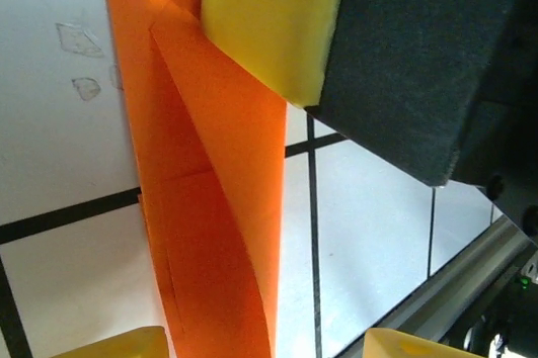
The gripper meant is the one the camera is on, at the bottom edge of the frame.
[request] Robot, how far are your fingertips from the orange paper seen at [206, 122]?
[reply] 5.8 centimetres
